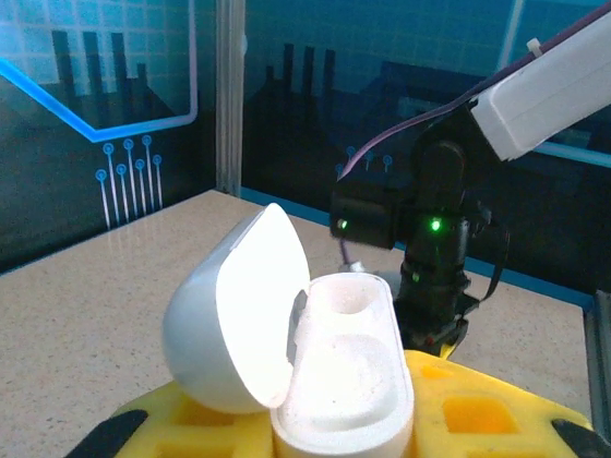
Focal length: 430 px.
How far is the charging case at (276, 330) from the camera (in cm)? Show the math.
Physical size ≈ 3.8 cm
Opposite edges: (200, 265), (408, 442)
Apparent size = √((408 − 200)² + (442 − 265)²) = 273 px
Depth = focal length × physical size ÷ apparent size = 430 × 3.8 ÷ 273 = 6.0 cm
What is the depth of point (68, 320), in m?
0.48
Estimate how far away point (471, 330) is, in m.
0.55
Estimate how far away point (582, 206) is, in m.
0.64
